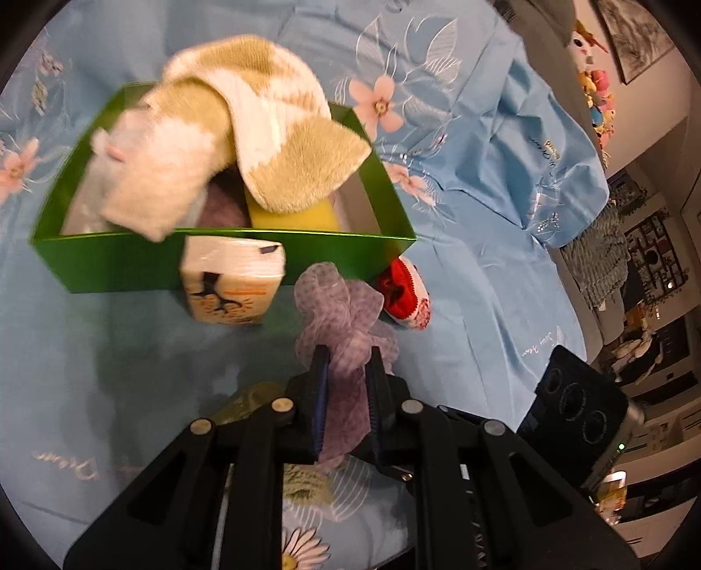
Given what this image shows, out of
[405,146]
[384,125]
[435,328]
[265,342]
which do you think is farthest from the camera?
[405,146]

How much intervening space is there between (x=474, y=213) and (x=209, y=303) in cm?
49.5

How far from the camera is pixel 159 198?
0.098m

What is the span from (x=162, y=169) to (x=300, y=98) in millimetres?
125

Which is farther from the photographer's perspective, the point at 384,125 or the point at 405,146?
the point at 405,146

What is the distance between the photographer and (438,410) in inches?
2.91

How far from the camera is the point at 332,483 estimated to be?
0.516 ft

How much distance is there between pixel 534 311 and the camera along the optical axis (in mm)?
447

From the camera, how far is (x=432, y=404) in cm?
22.7

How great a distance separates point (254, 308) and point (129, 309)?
0.326 ft

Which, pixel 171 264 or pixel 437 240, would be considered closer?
pixel 171 264

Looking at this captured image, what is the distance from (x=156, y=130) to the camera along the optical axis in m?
0.094

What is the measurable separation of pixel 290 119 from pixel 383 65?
0.183m

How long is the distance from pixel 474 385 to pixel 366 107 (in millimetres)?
355

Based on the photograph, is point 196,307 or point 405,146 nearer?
point 196,307

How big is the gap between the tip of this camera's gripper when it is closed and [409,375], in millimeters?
122

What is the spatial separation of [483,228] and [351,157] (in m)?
0.396

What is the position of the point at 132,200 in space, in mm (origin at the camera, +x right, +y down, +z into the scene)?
(-104, -41, 91)

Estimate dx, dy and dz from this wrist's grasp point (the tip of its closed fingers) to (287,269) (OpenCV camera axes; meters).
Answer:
(-0.045, -0.046, 0.056)

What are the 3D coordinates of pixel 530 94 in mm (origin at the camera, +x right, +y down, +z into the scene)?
(345, -371, 330)

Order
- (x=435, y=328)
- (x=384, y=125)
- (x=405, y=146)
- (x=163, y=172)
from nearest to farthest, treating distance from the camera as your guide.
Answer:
(x=163, y=172) < (x=435, y=328) < (x=384, y=125) < (x=405, y=146)

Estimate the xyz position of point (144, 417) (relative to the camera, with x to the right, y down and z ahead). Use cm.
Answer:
(-13.4, 8.5, 12.0)

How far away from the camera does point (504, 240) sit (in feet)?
1.675

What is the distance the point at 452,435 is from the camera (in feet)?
0.205

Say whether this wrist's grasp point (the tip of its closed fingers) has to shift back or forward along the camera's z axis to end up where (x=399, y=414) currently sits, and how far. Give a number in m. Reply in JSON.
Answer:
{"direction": "back", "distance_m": 0.056}

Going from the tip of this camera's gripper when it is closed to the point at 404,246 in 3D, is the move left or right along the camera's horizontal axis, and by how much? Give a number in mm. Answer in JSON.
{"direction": "right", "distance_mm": 40}

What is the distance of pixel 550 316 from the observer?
49.1 cm
